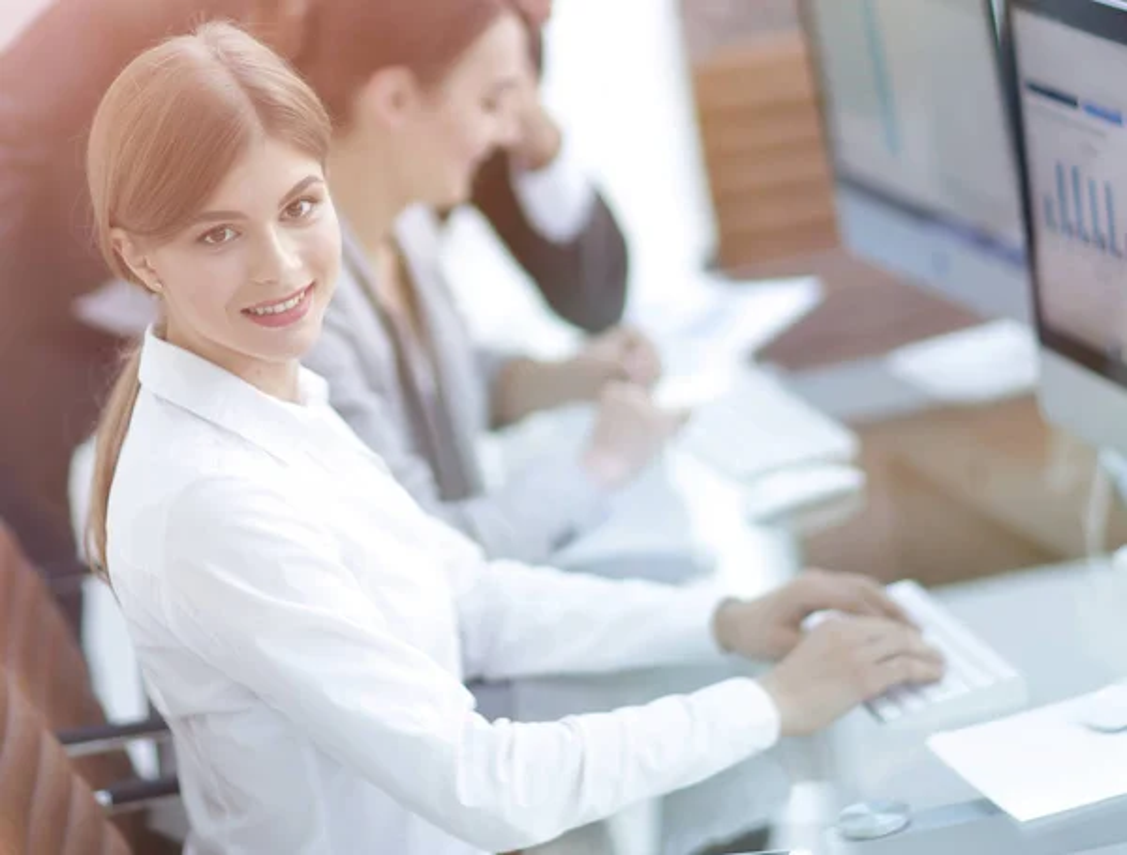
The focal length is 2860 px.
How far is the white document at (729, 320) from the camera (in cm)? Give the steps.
Edge pixels: (662, 364), (820, 280)
Real size ~ 19.7 cm
Apparent size = sqrt((820 - 662)**2 + (364 - 280)**2) = 179 px
Distance = focal length * real size / apparent size = 2860 * 19.7 / 179 = 314.8 cm
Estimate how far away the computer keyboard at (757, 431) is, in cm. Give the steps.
Edge pixels: (737, 378), (852, 460)
Real size ~ 13.7 cm
Apparent size = sqrt((852 - 737)**2 + (460 - 378)**2) = 141 px
Distance = focal length * real size / apparent size = 2860 * 13.7 / 141 = 277.9 cm
